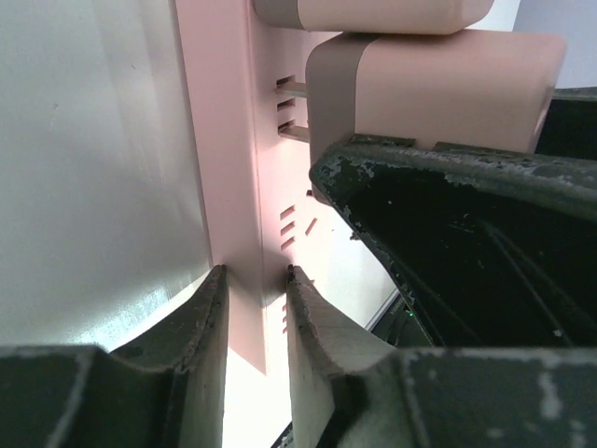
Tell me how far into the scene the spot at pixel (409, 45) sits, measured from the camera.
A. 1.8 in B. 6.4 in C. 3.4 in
C

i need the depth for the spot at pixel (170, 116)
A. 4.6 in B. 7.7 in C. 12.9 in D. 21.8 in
A

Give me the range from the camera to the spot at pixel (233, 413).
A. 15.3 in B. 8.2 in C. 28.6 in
B

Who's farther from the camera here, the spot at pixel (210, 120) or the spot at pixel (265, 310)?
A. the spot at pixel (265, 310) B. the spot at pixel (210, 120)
A

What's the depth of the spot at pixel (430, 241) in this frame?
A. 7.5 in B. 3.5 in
B

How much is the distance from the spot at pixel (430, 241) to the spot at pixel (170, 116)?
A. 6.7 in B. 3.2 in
B

